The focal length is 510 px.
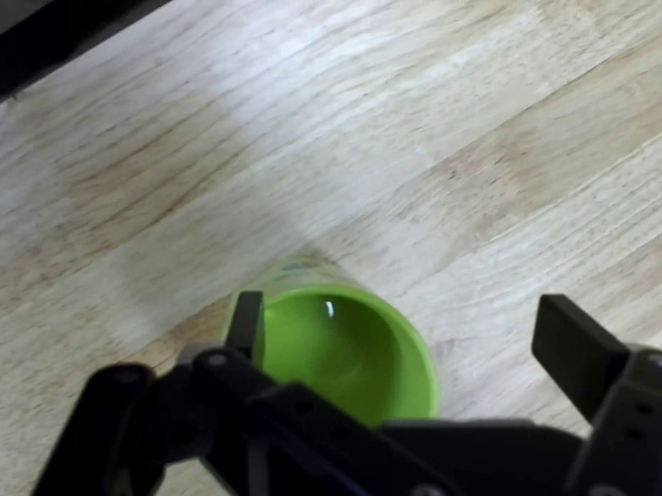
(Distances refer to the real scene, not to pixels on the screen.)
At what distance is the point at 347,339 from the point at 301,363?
2.8cm

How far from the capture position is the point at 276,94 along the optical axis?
25.9cm

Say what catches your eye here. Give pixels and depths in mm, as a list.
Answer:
- cup [339, 352]: 272 mm

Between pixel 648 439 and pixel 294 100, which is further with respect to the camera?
pixel 294 100

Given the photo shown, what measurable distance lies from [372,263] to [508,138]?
10.0cm

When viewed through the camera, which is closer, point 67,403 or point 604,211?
point 67,403

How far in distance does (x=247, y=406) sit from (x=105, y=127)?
0.203 metres

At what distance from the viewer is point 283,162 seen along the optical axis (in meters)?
0.263

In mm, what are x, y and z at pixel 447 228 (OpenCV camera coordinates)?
(63, -11, 280)

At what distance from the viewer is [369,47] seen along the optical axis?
26.4cm

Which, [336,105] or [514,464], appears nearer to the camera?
[514,464]

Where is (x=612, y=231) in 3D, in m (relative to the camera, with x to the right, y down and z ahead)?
(0.159, -0.009, 0.295)

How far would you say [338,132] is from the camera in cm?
26.6

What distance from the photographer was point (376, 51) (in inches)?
10.41

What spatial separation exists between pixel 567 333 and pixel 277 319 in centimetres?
15.8

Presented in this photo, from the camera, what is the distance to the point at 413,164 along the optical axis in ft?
0.897

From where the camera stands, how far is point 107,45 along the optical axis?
0.245 meters

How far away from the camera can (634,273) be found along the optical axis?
30.0 centimetres
